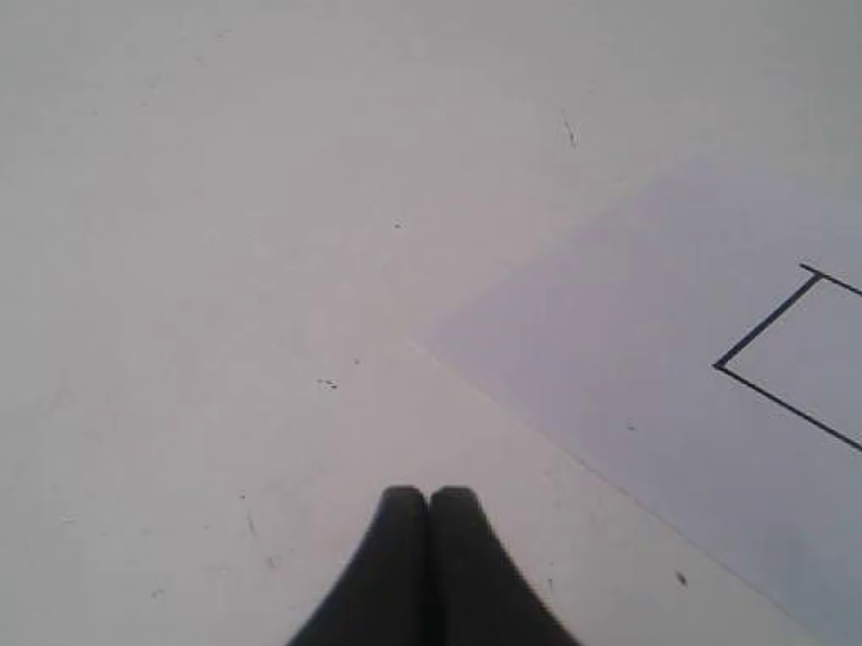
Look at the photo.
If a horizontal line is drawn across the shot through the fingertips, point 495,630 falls below it.
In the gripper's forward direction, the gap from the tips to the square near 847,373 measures 19 centimetres.
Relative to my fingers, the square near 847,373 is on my right.
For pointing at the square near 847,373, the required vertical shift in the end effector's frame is down.
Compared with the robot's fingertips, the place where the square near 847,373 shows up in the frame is higher.
